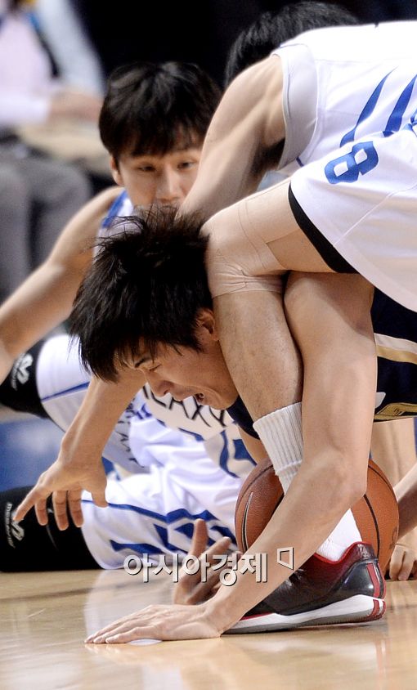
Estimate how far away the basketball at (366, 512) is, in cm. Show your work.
Endpoints: (238, 495), (399, 520)
Real size ~ 26.3 cm
Apparent size = sqrt((399 - 238)**2 + (520 - 495)**2) = 163 px
Focal length ~ 3820 px
Depth = focal length * real size / apparent size = 3820 * 26.3 / 163 = 616.4 cm
